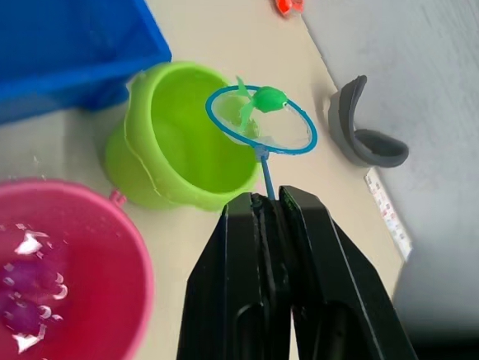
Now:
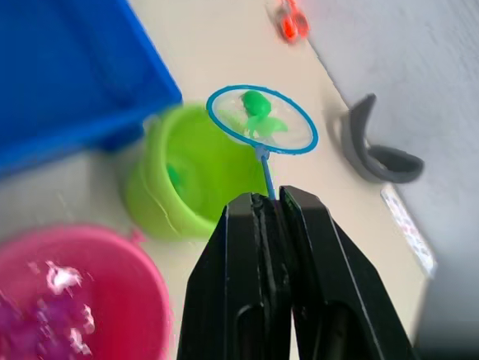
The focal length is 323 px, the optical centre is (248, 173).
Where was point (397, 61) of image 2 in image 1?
[390, 44]
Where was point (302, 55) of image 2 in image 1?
[293, 29]
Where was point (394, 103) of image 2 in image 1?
[384, 87]
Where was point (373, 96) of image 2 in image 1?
[364, 78]
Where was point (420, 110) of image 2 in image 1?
[409, 95]
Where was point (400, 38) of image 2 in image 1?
[394, 20]
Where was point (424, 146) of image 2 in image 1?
[410, 132]
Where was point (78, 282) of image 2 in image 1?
[51, 243]
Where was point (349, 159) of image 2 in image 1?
[336, 141]
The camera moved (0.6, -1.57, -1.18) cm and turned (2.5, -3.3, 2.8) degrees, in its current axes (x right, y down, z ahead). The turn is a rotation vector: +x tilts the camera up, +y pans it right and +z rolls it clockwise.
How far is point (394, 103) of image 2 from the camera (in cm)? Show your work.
In image 1: (384, 87)
Lens distortion: small
Corrected for the turn = (384, 87) rotated by (-2.5, 3.3, -2.8) degrees = (401, 93)
Disparity in y = 93 - 103 = -10 px
Pixels from centre = 93 - 173 = -80 px
Depth = (focal length × move down - pixels from centre × move ahead) / disparity = (323 × (-1.57) - (-80) × (-1.18)) / (-10) = (-507.11 - 94.4) / (-10) = -601.51 / (-10) = 60.2 cm
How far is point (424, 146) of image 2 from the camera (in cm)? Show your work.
In image 1: (410, 132)
Lens distortion: small
Corrected for the turn = (410, 132) rotated by (-2.5, 3.3, -2.8) degrees = (431, 137)
Disparity in y = 137 - 146 = -9 px, too small to triangulate
Depth by eye ≈ 60.3 cm
